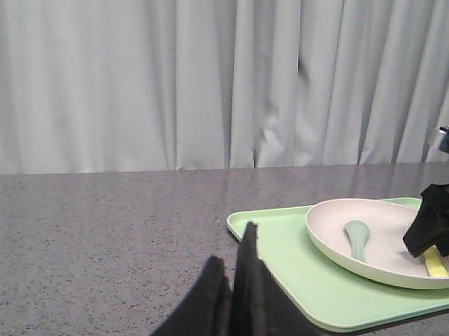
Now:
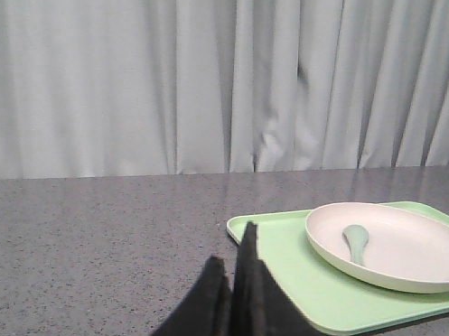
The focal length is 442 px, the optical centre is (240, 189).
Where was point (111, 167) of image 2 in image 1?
[111, 163]
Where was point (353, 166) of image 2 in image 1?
[354, 162]
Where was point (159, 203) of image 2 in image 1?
[159, 199]
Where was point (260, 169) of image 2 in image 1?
[260, 165]
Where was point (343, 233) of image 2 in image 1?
[344, 229]
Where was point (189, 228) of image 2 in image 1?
[189, 225]
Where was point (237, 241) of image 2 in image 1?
[237, 237]
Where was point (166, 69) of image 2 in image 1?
[166, 64]
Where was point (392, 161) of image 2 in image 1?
[393, 157]
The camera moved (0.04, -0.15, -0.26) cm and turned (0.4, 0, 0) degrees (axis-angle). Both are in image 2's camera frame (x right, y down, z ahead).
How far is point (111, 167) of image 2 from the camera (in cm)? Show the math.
Match in image 1: (111, 163)
Lens distortion: small
Without the rotation = (111, 163) rotated by (-0.4, 0, 0) degrees = (111, 166)
Parallax in y = 166 − 167 = -1 px, too small to triangulate
Depth by eye ≈ 81.2 cm
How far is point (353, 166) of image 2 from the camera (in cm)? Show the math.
Match in image 1: (354, 162)
Lens distortion: small
Without the rotation = (354, 162) rotated by (-0.4, 0, 0) degrees = (354, 165)
Parallax in x = 354 − 353 = 1 px, too small to triangulate
Depth by eye ≈ 101.0 cm
